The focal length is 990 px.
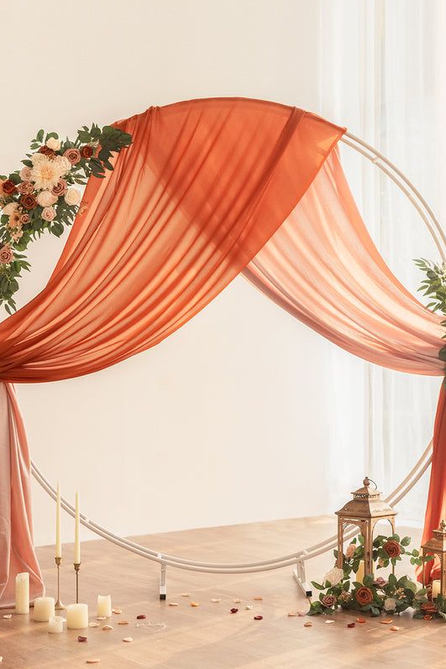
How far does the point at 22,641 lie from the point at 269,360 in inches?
138

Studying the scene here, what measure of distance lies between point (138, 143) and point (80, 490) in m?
2.54

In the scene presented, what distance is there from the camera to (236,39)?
665cm

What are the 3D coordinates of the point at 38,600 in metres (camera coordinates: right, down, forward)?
(-0.73, 1.05, 3.92)

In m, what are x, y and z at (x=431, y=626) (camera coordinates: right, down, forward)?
(0.80, 1.12, 3.79)

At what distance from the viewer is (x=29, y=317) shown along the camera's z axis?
166 inches

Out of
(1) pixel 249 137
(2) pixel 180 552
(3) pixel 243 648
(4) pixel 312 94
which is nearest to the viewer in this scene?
(3) pixel 243 648

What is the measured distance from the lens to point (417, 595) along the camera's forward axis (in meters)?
3.99

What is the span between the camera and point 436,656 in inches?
132

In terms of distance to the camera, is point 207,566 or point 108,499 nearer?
point 207,566

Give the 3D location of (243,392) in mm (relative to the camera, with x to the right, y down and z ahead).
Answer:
(136, 391, 6659)

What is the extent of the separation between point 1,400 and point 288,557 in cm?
141

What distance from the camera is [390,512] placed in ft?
13.2

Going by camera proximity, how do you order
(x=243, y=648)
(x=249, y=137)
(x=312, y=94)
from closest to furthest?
(x=243, y=648), (x=249, y=137), (x=312, y=94)

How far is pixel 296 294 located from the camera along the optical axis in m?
4.33

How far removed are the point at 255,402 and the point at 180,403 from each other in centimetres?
61

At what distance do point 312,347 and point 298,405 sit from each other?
0.43m

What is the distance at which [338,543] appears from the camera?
4.16 m

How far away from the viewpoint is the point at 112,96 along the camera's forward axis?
6107 millimetres

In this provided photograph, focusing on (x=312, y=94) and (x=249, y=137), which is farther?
(x=312, y=94)

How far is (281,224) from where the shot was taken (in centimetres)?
412

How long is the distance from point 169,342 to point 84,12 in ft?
6.91

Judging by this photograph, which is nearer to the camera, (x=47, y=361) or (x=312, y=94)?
(x=47, y=361)
